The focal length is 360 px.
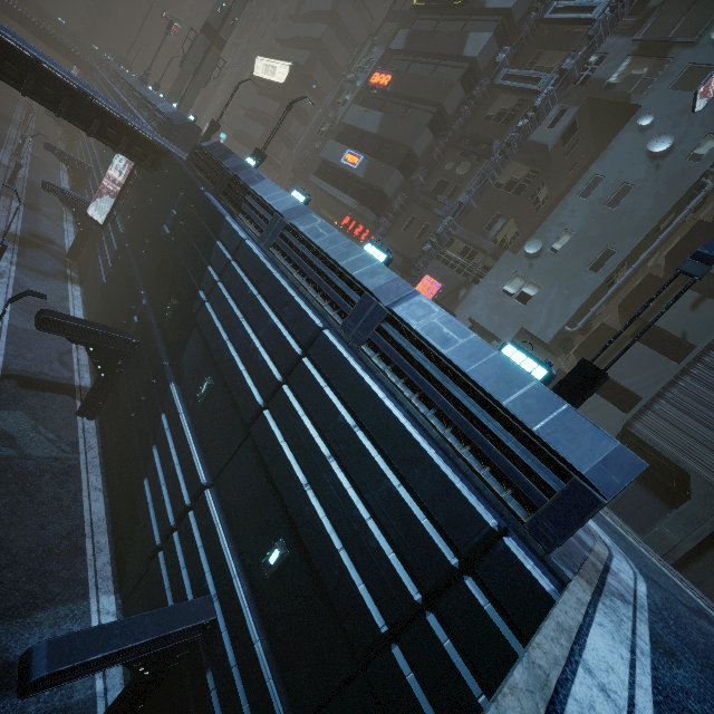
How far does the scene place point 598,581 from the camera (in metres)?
6.05

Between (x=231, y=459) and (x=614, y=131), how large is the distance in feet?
86.4

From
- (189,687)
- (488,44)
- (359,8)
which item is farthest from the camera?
(359,8)

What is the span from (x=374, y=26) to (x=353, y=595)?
53.3 metres

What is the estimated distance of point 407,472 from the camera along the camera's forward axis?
267 inches

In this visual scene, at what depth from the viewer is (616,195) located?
693 inches

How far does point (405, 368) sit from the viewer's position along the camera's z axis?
311 inches

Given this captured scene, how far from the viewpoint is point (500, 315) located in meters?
19.5

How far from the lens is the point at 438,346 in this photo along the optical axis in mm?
7680

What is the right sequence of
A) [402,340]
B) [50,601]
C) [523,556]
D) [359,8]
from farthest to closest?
[359,8] → [50,601] → [402,340] → [523,556]

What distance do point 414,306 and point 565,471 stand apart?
15.2 feet

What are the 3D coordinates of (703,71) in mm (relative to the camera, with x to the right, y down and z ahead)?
(16207, -13336, 16703)

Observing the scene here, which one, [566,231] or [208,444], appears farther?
[566,231]

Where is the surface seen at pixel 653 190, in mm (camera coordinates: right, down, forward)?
(13768, -7752, 16594)

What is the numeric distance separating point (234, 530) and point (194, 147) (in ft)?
65.7

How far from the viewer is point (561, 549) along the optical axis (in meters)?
6.13

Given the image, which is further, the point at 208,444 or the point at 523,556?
the point at 208,444

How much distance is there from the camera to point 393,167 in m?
23.2

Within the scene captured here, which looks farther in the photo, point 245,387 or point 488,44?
point 488,44

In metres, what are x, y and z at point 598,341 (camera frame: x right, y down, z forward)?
(11.96, -0.75, 17.67)

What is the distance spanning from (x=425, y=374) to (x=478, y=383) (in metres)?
1.24

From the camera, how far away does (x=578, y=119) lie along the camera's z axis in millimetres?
20484

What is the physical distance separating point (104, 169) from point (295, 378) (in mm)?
35600
